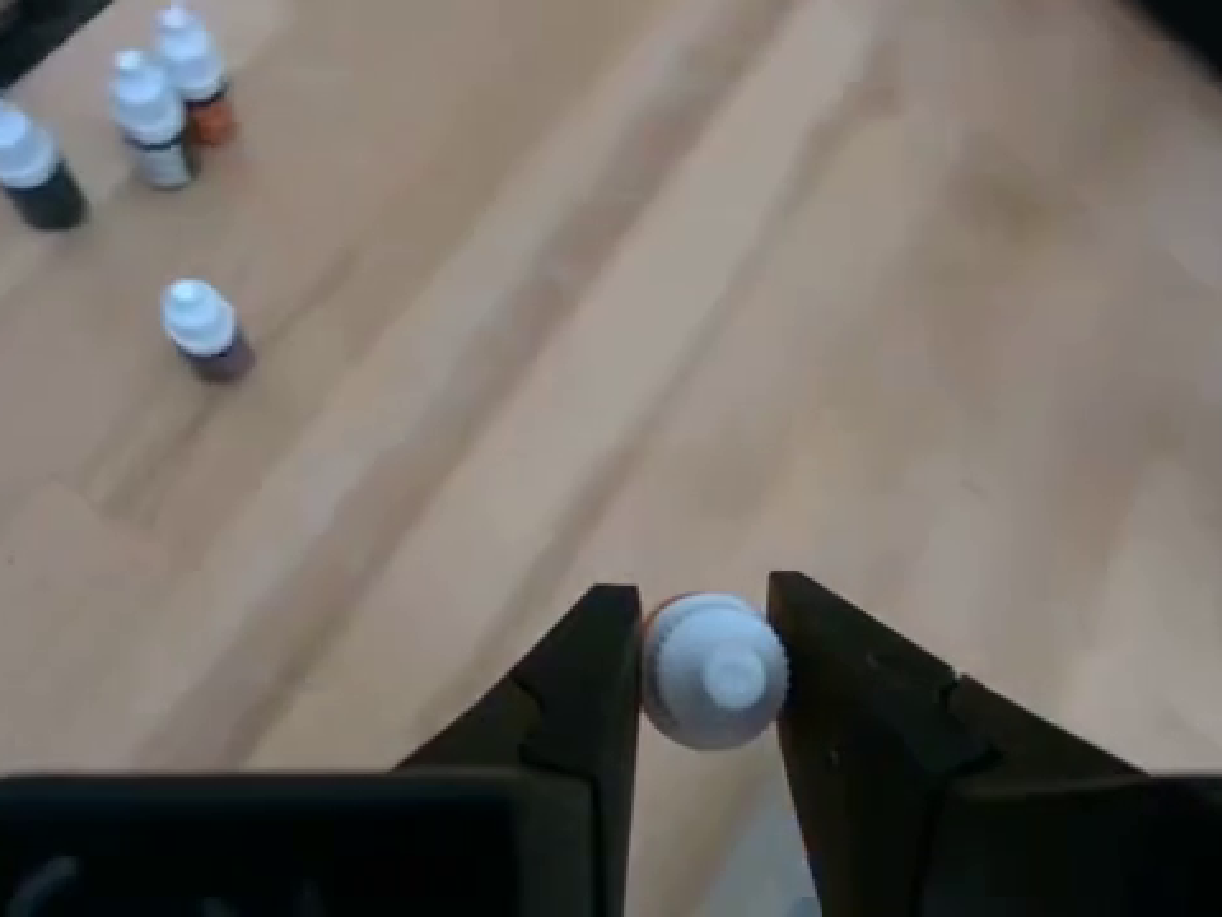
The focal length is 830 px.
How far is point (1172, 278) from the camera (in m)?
0.379
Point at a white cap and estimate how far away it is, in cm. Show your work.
Position in the image: (711, 650)
Opposite edges: (714, 594), (714, 747)
Span in the image = 747 − 594 = 153 px
True span ≈ 1.7 cm
Distance = focal length × true span ÷ span in the image = 830 × 1.7 ÷ 153 = 9.2 cm
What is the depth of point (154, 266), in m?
0.256
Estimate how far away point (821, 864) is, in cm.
8.4
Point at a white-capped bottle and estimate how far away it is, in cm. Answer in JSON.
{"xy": [187, 47], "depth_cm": 23.1}
